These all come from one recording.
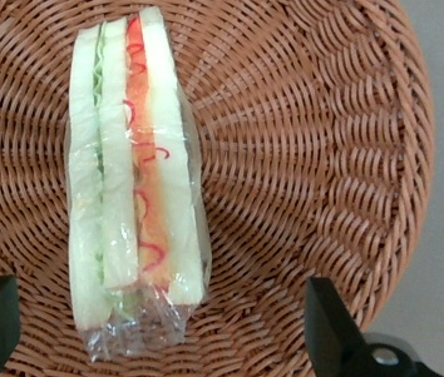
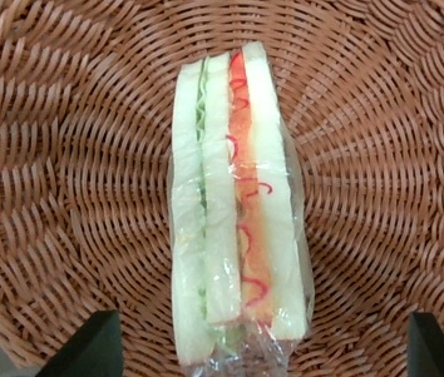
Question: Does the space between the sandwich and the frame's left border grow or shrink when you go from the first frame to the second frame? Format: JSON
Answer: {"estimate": "grow"}

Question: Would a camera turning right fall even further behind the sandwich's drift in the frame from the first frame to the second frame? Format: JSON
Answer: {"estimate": "no"}

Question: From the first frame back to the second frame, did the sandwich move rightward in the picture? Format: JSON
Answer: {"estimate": "yes"}

